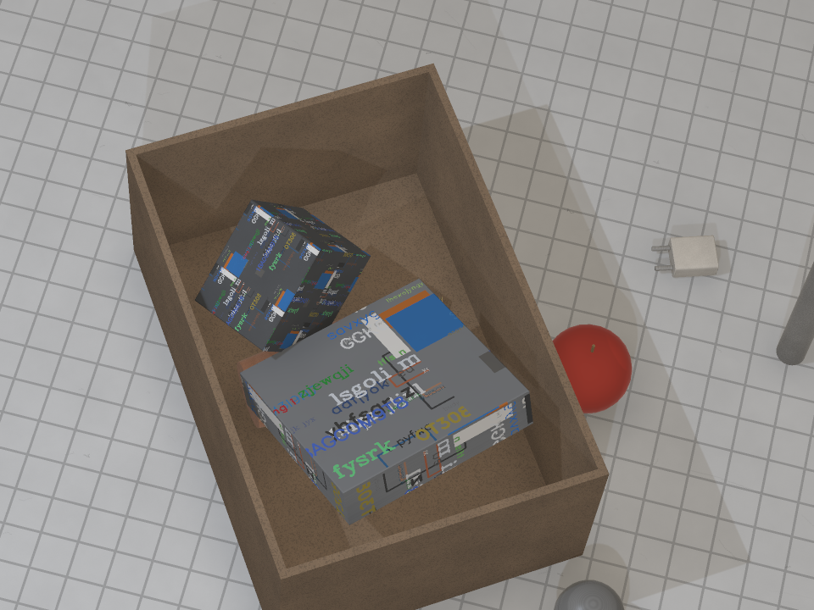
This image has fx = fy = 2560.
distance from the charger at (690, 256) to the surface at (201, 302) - 1.4 feet
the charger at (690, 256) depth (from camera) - 7.2 feet
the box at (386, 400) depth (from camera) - 6.4 feet
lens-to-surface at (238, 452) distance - 6.3 feet
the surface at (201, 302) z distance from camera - 6.6 feet
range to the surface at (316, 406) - 6.4 feet
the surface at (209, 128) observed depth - 6.7 feet
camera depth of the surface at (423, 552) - 6.3 feet
